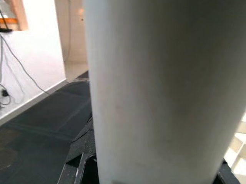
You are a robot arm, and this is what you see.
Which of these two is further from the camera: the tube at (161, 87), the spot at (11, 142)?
the spot at (11, 142)
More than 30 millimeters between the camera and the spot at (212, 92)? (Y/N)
Y
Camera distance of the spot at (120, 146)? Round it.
6 centimeters
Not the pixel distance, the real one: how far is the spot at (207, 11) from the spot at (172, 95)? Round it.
2 centimeters
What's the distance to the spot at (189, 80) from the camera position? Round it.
4 centimeters
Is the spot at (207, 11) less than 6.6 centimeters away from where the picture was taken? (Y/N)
Y
